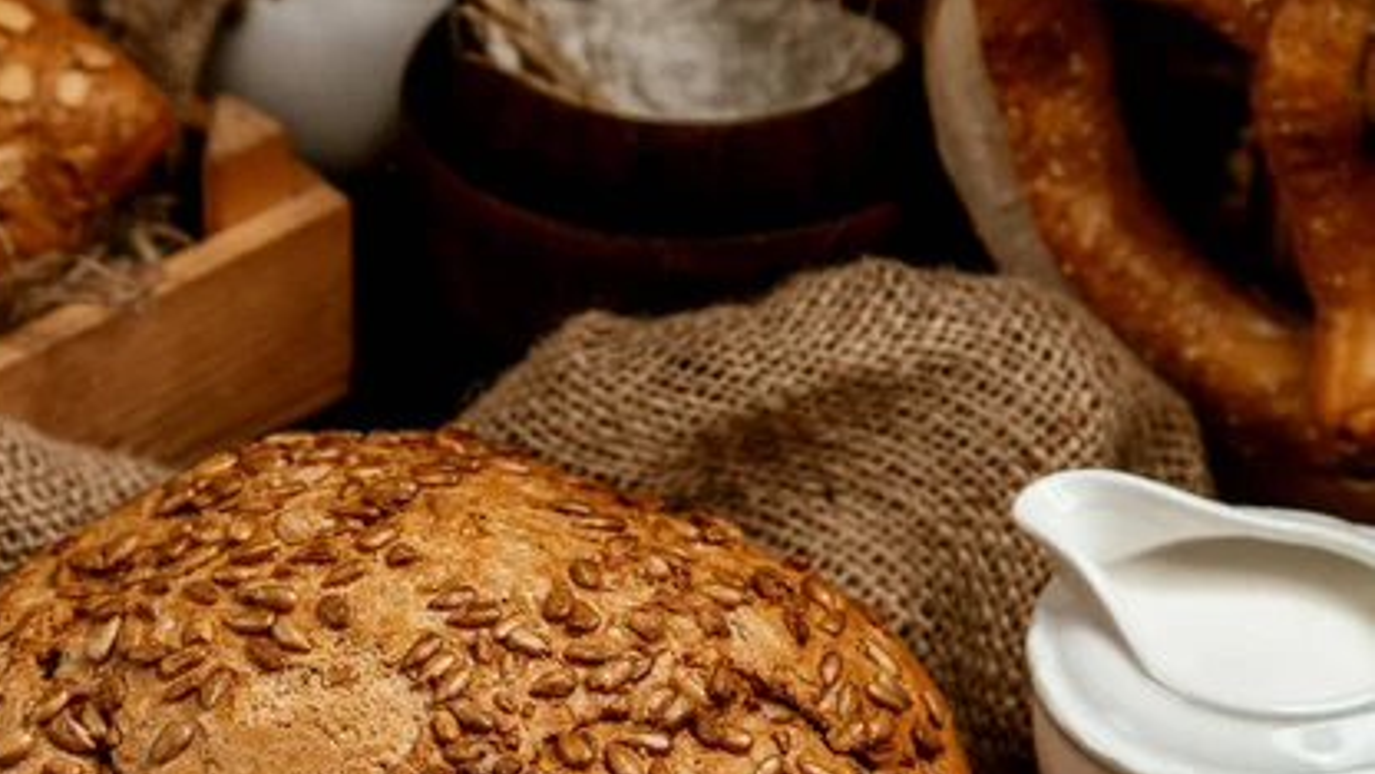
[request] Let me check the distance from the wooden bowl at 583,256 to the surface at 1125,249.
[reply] about 11.2 cm
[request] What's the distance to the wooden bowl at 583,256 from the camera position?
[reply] about 79.3 cm
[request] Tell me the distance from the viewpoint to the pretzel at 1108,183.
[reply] about 76.8 cm
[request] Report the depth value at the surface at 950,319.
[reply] about 74.4 cm
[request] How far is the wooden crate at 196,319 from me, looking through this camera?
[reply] about 82.2 cm
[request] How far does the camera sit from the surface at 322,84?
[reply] about 87.9 cm
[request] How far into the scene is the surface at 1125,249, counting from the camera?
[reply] about 76.2 cm
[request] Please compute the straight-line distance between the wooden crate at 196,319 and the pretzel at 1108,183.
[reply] about 19.7 cm
